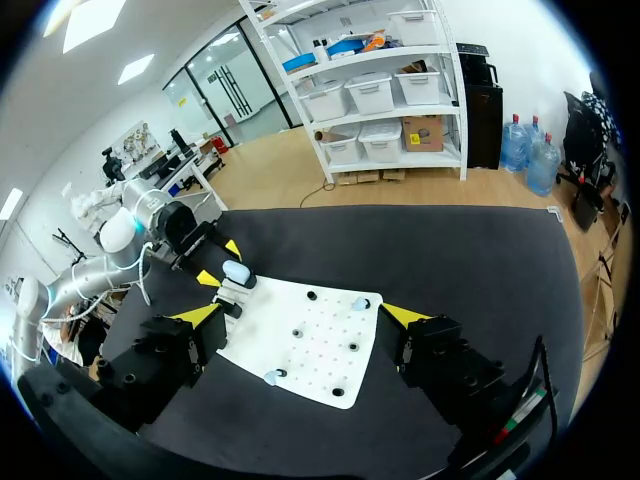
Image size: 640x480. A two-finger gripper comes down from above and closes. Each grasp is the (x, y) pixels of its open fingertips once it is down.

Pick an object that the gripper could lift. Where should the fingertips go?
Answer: [[234, 289], [249, 265]]

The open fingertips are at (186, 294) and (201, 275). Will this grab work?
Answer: No

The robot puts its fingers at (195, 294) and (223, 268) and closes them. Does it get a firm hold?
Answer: Yes

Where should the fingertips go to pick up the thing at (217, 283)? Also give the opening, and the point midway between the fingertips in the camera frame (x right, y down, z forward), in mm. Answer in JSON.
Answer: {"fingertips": [[200, 290], [214, 272]], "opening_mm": 44, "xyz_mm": [-180, 86, 345]}

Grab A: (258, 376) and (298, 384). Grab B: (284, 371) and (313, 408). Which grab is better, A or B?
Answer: A

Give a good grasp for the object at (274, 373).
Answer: [[266, 361], [291, 396]]

